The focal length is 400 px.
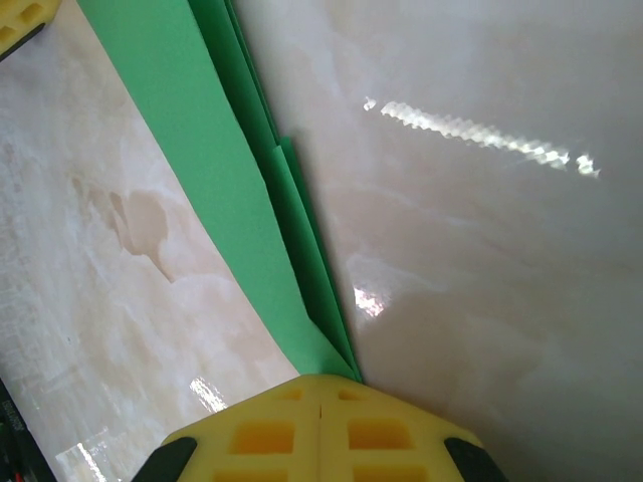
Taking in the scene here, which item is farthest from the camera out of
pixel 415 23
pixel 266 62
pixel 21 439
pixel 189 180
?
pixel 21 439

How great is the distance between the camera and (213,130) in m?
0.092

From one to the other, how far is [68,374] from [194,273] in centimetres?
17.2

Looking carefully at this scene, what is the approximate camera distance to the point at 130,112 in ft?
0.406

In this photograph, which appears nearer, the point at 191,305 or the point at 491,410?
the point at 491,410

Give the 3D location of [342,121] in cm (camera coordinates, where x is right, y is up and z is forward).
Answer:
(0.4, 2.3, 7.5)

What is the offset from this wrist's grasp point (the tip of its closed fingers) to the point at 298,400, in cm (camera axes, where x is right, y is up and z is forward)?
(-0.5, 0.5, -1.6)

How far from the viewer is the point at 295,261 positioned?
0.087m

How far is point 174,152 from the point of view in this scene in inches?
4.17

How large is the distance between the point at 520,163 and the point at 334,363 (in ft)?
0.179

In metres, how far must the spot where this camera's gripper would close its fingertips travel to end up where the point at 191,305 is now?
0.054

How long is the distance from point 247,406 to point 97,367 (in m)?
0.158

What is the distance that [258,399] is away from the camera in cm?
7.7

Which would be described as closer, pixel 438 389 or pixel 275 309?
pixel 438 389

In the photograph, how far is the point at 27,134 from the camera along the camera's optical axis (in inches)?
7.46

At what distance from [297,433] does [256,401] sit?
1.4cm

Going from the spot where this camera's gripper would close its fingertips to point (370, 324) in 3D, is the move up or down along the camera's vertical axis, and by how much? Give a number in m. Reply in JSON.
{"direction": "up", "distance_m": 0.019}

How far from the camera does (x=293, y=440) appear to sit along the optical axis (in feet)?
0.212

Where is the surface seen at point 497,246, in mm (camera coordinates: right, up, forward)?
(27, 0, 61)

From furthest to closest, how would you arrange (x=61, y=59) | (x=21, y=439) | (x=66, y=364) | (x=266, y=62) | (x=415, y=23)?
(x=21, y=439)
(x=66, y=364)
(x=61, y=59)
(x=266, y=62)
(x=415, y=23)

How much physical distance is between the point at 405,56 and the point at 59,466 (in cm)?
38.1

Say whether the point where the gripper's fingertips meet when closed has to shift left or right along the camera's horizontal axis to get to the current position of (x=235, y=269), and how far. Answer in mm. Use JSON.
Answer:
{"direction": "left", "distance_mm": 23}

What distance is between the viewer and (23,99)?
18.4 centimetres

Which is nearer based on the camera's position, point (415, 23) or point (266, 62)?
point (415, 23)

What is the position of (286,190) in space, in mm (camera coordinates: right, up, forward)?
(-7, 12, 83)

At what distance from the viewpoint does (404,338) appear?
0.248 feet
